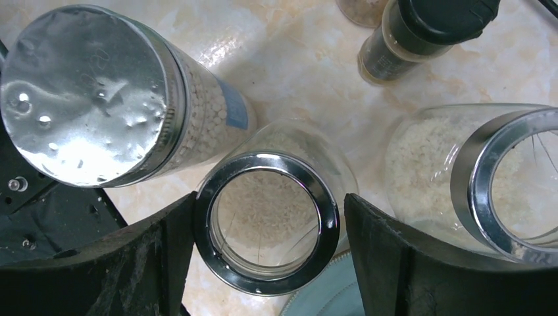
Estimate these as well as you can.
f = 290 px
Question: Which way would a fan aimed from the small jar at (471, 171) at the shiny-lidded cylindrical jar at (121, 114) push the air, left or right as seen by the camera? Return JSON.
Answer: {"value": "left"}

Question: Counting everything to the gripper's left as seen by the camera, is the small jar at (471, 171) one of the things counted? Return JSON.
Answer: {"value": "no"}

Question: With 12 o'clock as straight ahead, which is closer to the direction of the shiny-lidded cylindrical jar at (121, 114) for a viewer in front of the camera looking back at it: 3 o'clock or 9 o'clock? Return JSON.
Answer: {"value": "3 o'clock"}

